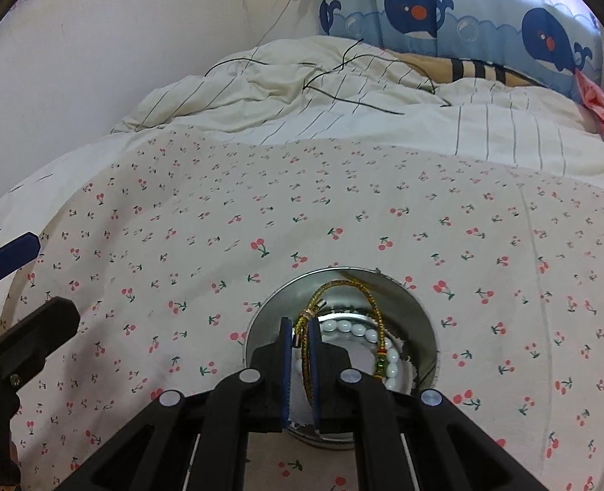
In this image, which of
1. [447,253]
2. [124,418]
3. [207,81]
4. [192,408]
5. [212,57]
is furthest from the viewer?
[212,57]

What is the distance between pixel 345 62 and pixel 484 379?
0.835 metres

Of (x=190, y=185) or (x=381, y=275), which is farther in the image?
(x=190, y=185)

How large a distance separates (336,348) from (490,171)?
0.319 metres

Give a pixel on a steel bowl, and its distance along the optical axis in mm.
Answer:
[424, 318], 120 mm

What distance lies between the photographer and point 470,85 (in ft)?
1.607

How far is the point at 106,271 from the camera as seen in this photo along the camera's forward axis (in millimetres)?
273

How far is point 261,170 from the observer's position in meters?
0.367

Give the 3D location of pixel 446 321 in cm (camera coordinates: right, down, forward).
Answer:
(10.2, 5.2, 15.5)

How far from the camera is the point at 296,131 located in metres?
0.477

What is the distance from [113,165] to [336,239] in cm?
34.8

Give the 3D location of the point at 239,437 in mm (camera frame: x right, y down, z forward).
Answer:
(-16, 48, 50)

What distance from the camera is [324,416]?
63mm

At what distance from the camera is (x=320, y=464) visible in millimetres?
104

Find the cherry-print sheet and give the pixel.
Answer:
(257,217)

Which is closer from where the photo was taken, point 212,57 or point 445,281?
point 445,281

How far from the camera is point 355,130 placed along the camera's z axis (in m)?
0.405

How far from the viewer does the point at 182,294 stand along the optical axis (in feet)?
0.697

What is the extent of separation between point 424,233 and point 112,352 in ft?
1.043
